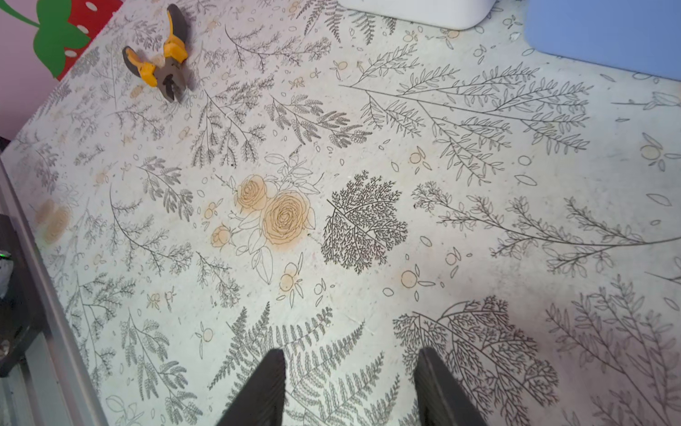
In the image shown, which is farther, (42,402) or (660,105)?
(42,402)

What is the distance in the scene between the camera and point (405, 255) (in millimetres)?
181

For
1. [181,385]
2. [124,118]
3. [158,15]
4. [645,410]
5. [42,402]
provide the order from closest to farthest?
[645,410] < [181,385] < [42,402] < [124,118] < [158,15]

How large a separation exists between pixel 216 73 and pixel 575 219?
33.1cm

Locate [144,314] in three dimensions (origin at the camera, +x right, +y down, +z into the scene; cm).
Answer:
(-15.2, 7.2, 25.0)

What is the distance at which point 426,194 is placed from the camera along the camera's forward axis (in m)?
0.187

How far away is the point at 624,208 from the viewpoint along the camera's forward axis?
0.145 meters

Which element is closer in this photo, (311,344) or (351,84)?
(311,344)

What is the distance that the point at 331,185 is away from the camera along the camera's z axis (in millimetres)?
217

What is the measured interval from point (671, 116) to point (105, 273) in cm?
41.4

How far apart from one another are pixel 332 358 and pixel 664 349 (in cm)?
15.1

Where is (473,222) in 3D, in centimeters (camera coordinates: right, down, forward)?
(7.5, 0.5, 17.1)

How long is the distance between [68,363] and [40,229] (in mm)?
172

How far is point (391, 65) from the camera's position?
0.228m

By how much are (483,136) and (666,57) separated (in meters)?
0.090

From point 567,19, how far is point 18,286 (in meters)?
0.485

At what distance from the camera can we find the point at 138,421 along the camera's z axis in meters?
0.221

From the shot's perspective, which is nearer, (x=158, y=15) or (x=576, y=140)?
(x=576, y=140)

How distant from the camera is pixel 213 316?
223 mm

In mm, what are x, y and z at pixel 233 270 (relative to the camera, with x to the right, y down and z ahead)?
(-77, 38, 228)

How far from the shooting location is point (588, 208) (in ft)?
0.494

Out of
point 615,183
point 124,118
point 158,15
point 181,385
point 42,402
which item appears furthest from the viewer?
point 158,15

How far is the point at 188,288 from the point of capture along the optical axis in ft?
0.789
